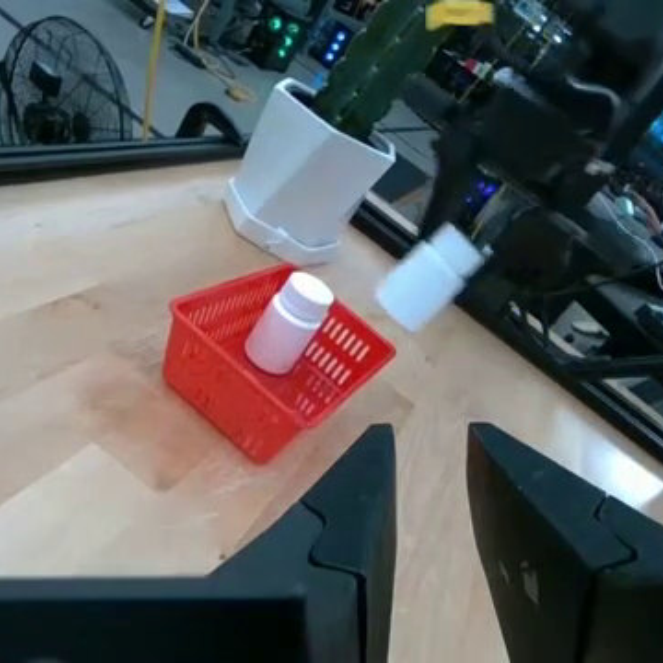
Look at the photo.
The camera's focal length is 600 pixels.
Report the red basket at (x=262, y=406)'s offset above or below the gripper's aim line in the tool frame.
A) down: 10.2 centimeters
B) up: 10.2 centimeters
A) down: 10.2 centimeters
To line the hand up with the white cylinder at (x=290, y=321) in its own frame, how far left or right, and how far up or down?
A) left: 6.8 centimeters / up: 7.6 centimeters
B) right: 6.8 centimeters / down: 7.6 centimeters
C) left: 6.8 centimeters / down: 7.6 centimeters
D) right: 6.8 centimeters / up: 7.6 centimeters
C) left: 6.8 centimeters / down: 7.6 centimeters
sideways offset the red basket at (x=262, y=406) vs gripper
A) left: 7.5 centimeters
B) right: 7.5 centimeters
A) left: 7.5 centimeters
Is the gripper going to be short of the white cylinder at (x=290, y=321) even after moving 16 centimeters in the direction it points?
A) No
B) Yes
B) Yes
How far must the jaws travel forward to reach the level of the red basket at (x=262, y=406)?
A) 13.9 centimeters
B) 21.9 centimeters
B) 21.9 centimeters
